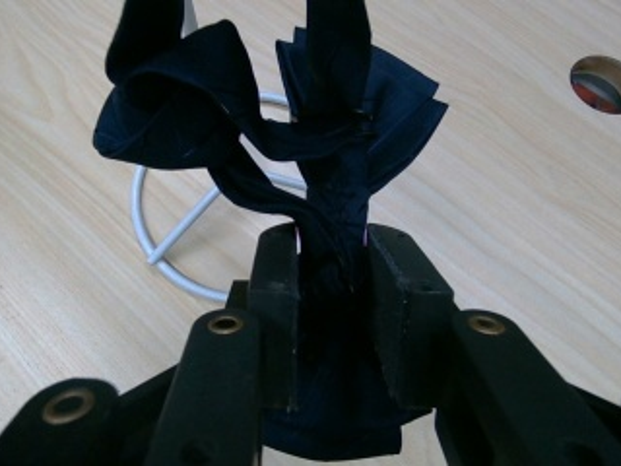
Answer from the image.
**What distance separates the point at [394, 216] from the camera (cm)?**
25.4 cm

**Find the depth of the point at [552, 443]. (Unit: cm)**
4.7 cm

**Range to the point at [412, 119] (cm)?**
9.3 cm

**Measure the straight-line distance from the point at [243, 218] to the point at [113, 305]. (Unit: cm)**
8.7 cm

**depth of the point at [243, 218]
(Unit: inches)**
9.8 in

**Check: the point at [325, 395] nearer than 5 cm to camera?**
Nope

